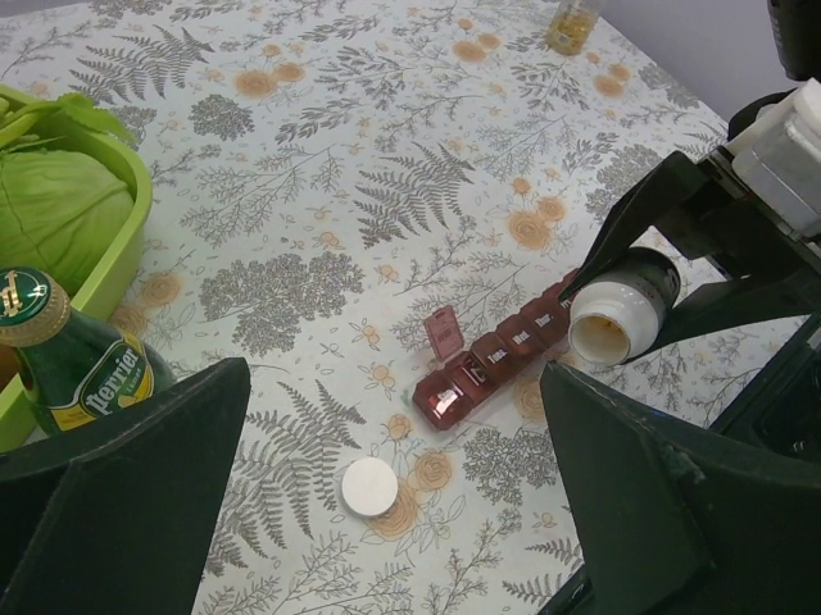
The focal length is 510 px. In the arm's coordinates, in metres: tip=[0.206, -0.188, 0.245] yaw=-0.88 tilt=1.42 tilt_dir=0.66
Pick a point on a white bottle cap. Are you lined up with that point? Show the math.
White bottle cap: at (368, 481)
Spot straight below the gripper: (328, 504)
Error right in the image ~ 0.025 m
Error up in the image ~ 0.014 m
Image right, in the arm's axes = (cos(yaw), sin(yaw)) = (cos(-0.88), sin(-0.88)) = (0.637, -0.771)
Image up, in the arm's axes = (-sin(yaw), cos(yaw)) = (0.771, 0.637)
Move = error right * image right + error up * image up = 0.025 * (0.637, -0.771) + 0.014 * (0.771, 0.637) = (0.027, -0.010) m
Target = tip + move = (0.206, -0.188) + (0.027, -0.010) = (0.233, -0.198) m
Length of the move = sqrt(0.027**2 + (-0.010)**2) = 0.029 m
Lined up (within 0.02 m)? 0.029 >= 0.02, so no
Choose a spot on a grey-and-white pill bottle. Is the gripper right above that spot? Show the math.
Grey-and-white pill bottle: at (620, 310)
Spot straight below the gripper: (328, 504)
Error right in the image ~ 0.139 m
Error up in the image ~ 0.081 m
Image right, in the arm's axes = (cos(yaw), sin(yaw)) = (cos(-0.88), sin(-0.88)) = (0.637, -0.771)
Image up, in the arm's axes = (-sin(yaw), cos(yaw)) = (0.771, 0.637)
Move = error right * image right + error up * image up = 0.139 * (0.637, -0.771) + 0.081 * (0.771, 0.637) = (0.151, -0.056) m
Target = tip + move = (0.206, -0.188) + (0.151, -0.056) = (0.357, -0.244) m
Length of the move = sqrt(0.151**2 + (-0.056)**2) = 0.161 m
Lined up (within 0.02 m)? 0.161 >= 0.02, so no
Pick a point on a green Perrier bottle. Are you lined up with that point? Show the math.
Green Perrier bottle: at (84, 368)
Spot straight below the gripper: (328, 504)
Error right in the image ~ -0.120 m
Error up in the image ~ 0.027 m
Image right, in the arm's axes = (cos(yaw), sin(yaw)) = (cos(-0.88), sin(-0.88)) = (0.637, -0.771)
Image up, in the arm's axes = (-sin(yaw), cos(yaw)) = (0.771, 0.637)
Move = error right * image right + error up * image up = -0.120 * (0.637, -0.771) + 0.027 * (0.771, 0.637) = (-0.056, 0.110) m
Target = tip + move = (0.206, -0.188) + (-0.056, 0.110) = (0.150, -0.078) m
Length of the move = sqrt((-0.056)**2 + 0.110**2) = 0.123 m
Lined up (within 0.02 m)? 0.123 >= 0.02, so no
